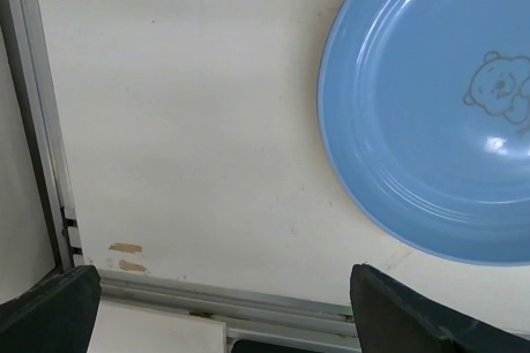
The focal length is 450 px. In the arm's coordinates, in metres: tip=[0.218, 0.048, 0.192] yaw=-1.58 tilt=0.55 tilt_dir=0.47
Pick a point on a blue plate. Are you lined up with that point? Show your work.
Blue plate: at (478, 115)
Where the gripper would land: (303, 147)
Error right in the picture ≈ 0.103 m
Error up in the picture ≈ 0.028 m
Picture right, in the arm's axes = (cos(yaw), sin(yaw)) = (cos(-1.58), sin(-1.58)) = (-0.009, -1.000)
Picture up, in the arm's axes = (-sin(yaw), cos(yaw)) = (1.000, -0.009)
Move = error right × picture right + error up × picture up = 0.103 × (-0.009, -1.000) + 0.028 × (1.000, -0.009) = (0.027, -0.103) m
Target = tip + move = (0.218, 0.048) + (0.027, -0.103) = (0.245, -0.055) m
Length of the move = √(0.027² + (-0.103)²) = 0.106 m
Lined up (within 0.02 m)? 0.106 ≥ 0.02, so no
